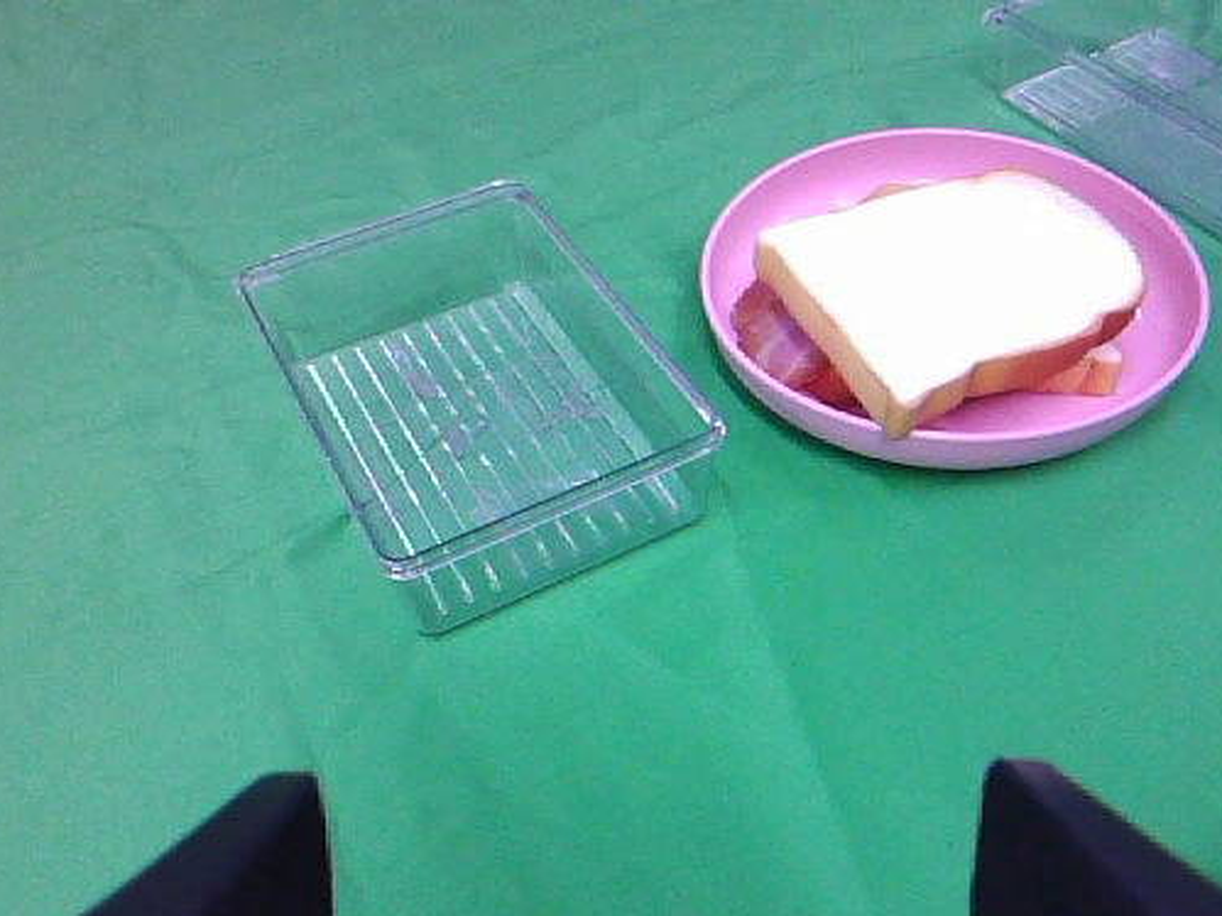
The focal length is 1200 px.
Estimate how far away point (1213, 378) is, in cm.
51.0
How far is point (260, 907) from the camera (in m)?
0.100
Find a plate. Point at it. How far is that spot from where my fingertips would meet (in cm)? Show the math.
Where the fingertips would meet: at (646, 851), depth: about 12.1 cm
Plate: at (1019, 427), depth: about 48.7 cm
Forward = object depth - fingertip depth = 48.7 - 12.1 = 36.6 cm
Right of the fingertips: about 15.0 cm
Down from the fingertips: about -7.5 cm
Distance = sqrt(forward^2 + right^2 + down^2) = sqrt(36.6^2 + 15.0^2 + (-7.5)^2) = 40.3 cm
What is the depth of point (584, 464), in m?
0.491
